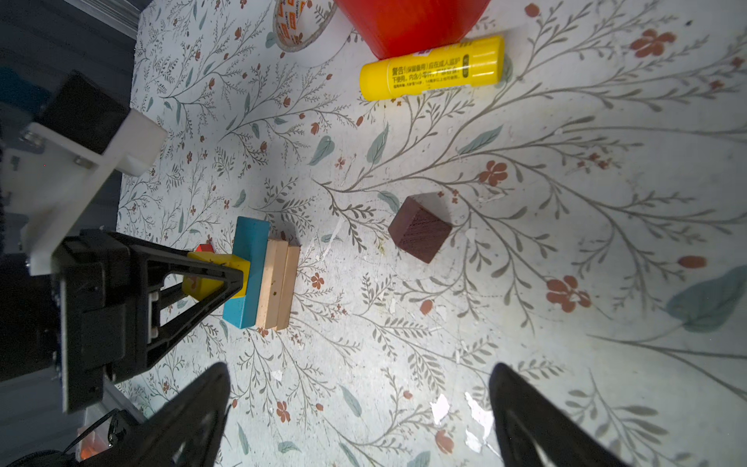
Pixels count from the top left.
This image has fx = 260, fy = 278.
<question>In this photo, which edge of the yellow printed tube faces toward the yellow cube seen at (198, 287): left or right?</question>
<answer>left</answer>
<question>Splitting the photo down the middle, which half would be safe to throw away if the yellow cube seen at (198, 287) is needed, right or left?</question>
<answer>right</answer>
